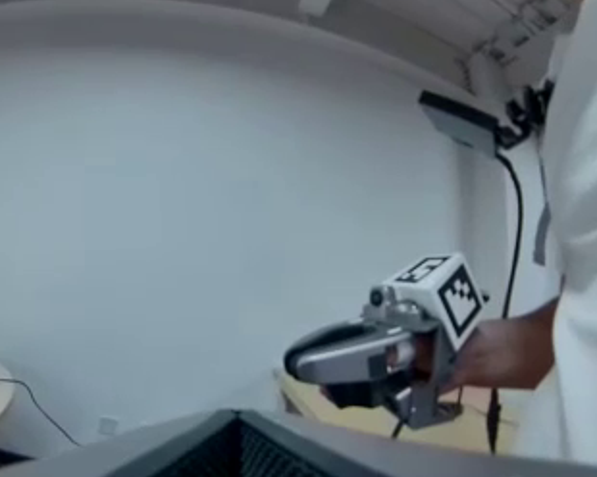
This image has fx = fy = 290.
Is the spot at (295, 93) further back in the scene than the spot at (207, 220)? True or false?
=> true
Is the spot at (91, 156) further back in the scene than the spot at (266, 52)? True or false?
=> false
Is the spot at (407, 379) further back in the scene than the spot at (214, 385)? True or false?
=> false
